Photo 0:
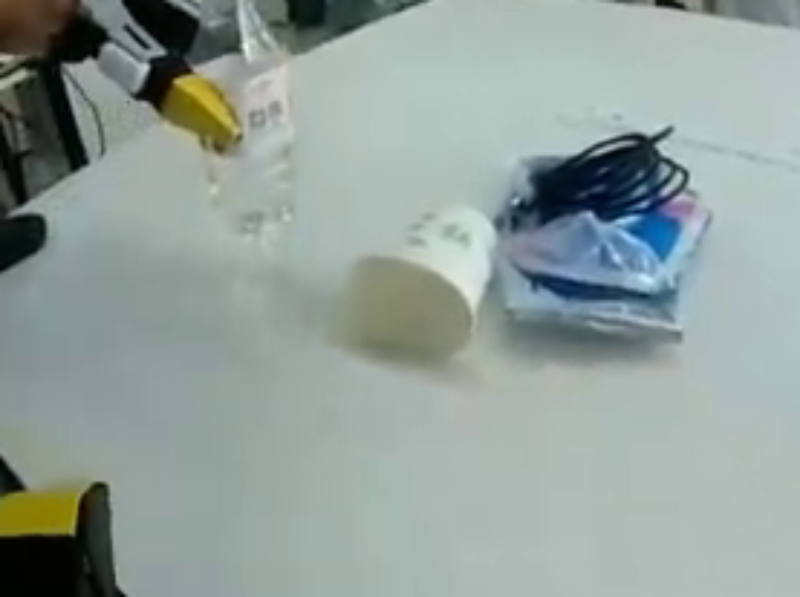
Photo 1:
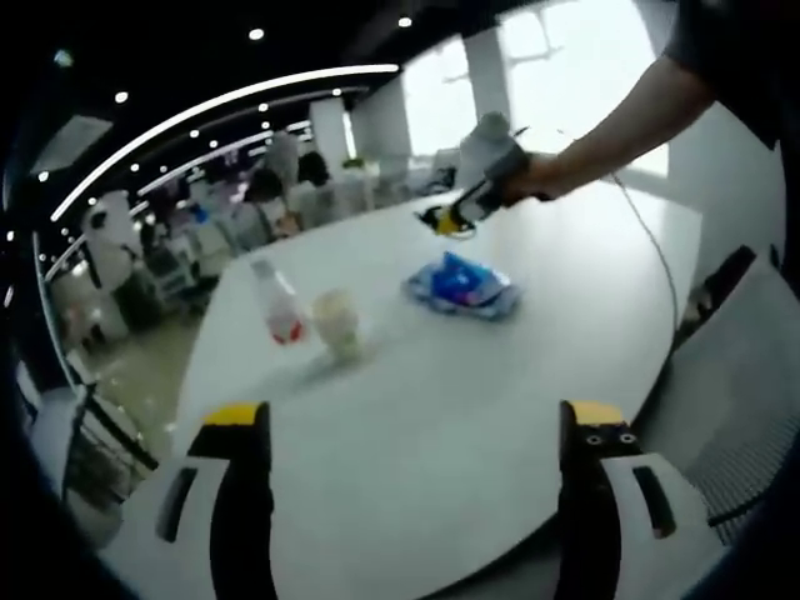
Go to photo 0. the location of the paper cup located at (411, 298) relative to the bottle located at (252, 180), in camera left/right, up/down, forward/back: 3.8 inches right, 2.6 inches down and 0.7 inches back
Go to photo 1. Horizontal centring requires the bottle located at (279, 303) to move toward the right.
